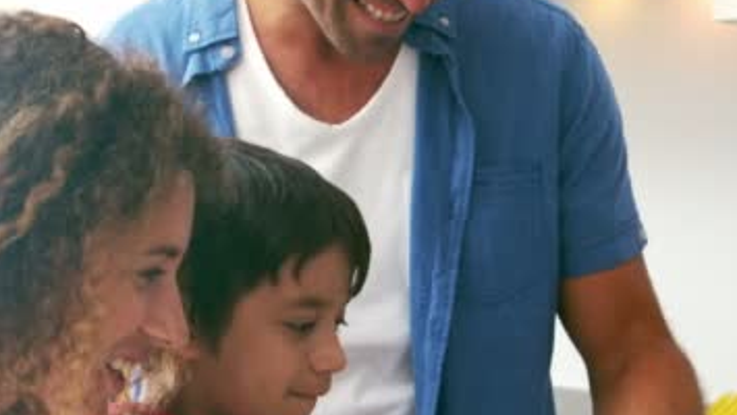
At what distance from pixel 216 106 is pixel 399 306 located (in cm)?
20

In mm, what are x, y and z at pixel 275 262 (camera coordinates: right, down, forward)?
(-56, 33, 1058)

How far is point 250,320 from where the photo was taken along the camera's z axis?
106cm

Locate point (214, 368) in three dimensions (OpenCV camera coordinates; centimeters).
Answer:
(-9, 10, 107)

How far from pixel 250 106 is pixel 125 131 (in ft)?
1.72

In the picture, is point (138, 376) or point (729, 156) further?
point (729, 156)

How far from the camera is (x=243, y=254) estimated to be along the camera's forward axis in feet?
3.44

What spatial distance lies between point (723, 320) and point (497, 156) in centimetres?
112

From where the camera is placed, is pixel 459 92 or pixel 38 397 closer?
pixel 38 397

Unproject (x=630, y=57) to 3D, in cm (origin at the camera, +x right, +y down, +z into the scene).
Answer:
(38, -22, 253)

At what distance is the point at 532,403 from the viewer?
4.66 feet

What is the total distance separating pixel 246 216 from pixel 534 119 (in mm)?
441

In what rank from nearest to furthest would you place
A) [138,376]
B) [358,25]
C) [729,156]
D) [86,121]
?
1. [86,121]
2. [138,376]
3. [358,25]
4. [729,156]

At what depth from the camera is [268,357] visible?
3.49 feet

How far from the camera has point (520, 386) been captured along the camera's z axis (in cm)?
141

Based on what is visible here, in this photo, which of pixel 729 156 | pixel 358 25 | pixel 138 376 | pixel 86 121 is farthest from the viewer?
pixel 729 156

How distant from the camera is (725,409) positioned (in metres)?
2.28

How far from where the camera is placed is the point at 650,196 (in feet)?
8.25

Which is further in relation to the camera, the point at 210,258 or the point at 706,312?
the point at 706,312

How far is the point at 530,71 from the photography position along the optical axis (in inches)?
56.1

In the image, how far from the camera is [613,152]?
149 cm

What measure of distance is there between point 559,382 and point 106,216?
1.93 meters

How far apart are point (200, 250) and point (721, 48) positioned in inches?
60.4
